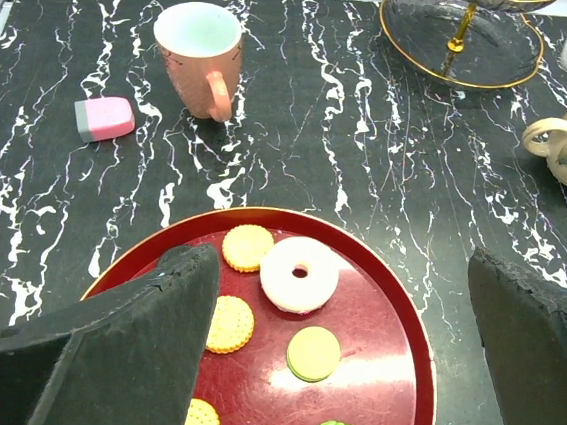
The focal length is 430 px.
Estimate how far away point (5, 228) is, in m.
0.389
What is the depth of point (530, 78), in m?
0.567
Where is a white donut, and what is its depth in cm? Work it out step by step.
Location: (299, 269)
Endpoints: (260, 275), (338, 275)
Size in the image = 338 - 260 = 78 px
Actual size ~ 6.8 cm
Depth = focal length * actual size / size in the image = 430 * 6.8 / 78 = 37.5 cm
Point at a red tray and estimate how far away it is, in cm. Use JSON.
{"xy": [376, 395], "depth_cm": 36.5}
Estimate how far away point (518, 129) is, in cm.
56.9
